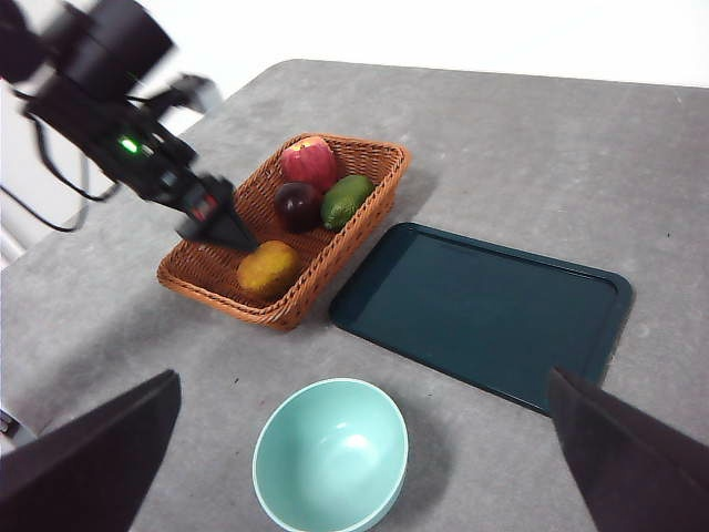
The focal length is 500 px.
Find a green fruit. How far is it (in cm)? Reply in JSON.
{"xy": [350, 191], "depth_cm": 58.6}
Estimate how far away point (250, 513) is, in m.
0.413
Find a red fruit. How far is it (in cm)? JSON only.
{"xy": [308, 160], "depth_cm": 62.4}
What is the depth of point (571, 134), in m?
0.665
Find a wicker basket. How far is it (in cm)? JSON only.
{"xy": [197, 270], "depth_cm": 58.8}
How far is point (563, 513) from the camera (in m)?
0.360
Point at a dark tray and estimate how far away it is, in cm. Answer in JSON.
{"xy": [491, 315], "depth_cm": 48.8}
